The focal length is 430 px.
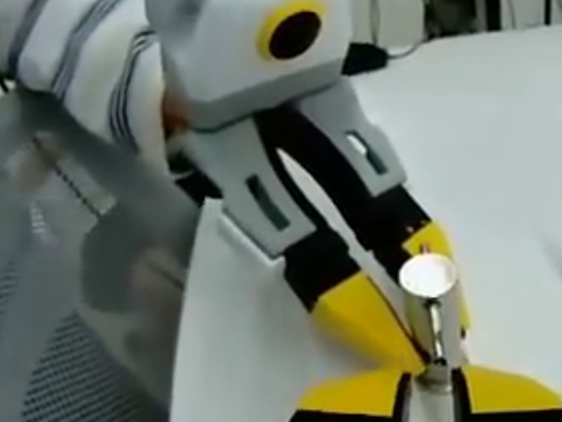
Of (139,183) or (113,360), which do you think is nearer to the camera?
(113,360)

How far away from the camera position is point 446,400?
0.511 feet

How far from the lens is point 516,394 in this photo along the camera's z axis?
80mm

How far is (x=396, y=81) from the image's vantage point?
0.439 m

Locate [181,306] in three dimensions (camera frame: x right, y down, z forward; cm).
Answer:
(-6.8, 6.1, 27.2)

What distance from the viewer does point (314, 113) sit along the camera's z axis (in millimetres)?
187

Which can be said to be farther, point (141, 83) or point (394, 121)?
point (394, 121)

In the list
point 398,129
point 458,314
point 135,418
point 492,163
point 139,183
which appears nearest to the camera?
point 458,314

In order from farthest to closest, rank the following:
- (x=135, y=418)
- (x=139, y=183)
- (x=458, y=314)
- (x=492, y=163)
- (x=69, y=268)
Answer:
1. (x=139, y=183)
2. (x=492, y=163)
3. (x=69, y=268)
4. (x=135, y=418)
5. (x=458, y=314)

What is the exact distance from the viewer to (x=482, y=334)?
17.4 centimetres

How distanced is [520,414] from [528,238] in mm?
166

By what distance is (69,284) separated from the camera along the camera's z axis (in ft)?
0.760

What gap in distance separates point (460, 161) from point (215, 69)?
206 millimetres

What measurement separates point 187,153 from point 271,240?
0.169ft

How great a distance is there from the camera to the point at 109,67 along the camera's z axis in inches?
8.94

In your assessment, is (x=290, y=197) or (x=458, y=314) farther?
(x=290, y=197)

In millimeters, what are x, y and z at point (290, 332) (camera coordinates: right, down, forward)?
(2, 62, 213)

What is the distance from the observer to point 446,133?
32.2 cm

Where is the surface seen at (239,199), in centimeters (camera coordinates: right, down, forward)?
(-1.6, -0.4, 16.5)

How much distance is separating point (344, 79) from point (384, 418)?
0.157m

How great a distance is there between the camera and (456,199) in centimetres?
25.4

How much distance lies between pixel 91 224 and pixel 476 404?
250 millimetres

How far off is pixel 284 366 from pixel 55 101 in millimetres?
234
